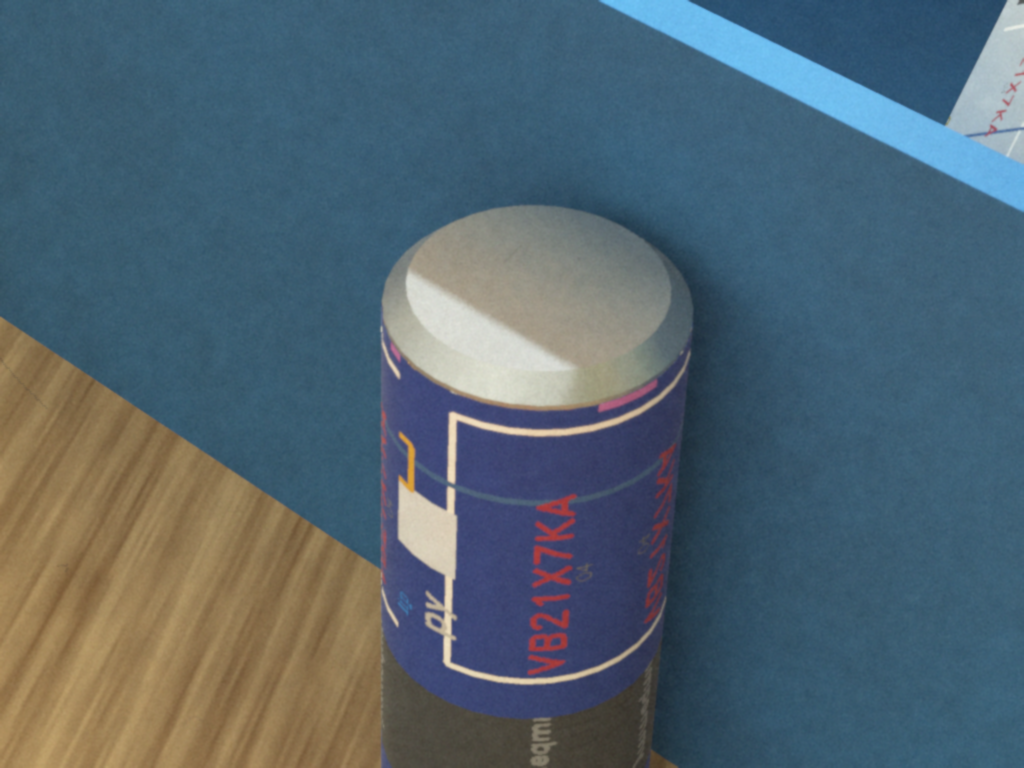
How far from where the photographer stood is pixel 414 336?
0.45 metres

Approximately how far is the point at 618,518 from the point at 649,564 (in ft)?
0.06

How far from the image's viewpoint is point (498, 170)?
0.50m

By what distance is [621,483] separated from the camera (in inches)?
18.07

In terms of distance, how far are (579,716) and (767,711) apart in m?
0.05

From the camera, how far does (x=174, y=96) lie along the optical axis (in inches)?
22.10

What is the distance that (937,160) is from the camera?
42.9cm

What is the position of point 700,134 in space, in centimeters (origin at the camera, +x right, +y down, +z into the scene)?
(3.2, -4.2, 46.0)

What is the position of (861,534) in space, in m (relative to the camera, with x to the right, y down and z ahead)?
(0.062, 0.027, 0.482)

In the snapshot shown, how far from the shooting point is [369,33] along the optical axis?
50.7cm

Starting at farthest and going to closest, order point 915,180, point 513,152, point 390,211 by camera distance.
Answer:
point 390,211
point 513,152
point 915,180

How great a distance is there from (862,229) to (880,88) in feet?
0.99

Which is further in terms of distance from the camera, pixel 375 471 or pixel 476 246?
pixel 375 471

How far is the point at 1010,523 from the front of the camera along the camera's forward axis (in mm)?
454

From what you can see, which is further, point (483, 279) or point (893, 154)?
point (483, 279)

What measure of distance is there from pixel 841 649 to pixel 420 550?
84 mm

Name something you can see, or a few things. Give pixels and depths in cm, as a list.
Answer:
- can [527,490]: 45.4 cm

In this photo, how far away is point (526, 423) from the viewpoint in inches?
17.48
